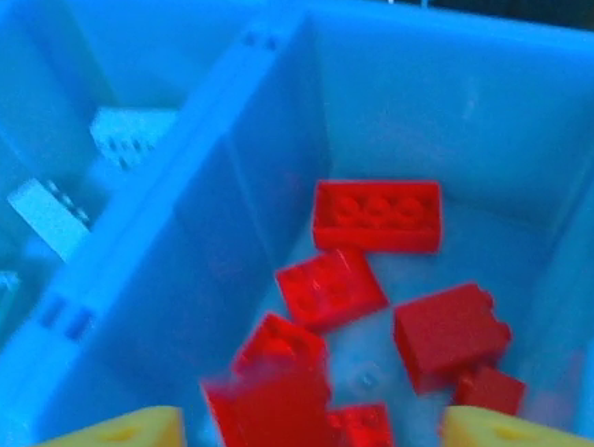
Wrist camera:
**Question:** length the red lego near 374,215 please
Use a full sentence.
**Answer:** The span of the red lego near 374,215 along its longest direction is 6.4 centimeters.

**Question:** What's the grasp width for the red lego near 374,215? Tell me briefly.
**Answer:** Edge to edge, the red lego near 374,215 spans 3.6 centimeters.

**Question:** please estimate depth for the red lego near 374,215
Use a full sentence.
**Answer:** Looking through the camera, the red lego near 374,215 is about 27.4 centimeters away.

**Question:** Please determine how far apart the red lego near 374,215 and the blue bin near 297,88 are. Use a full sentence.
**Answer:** The estimated distance from the blue bin near 297,88 to the red lego near 374,215 is 7.6 centimeters.

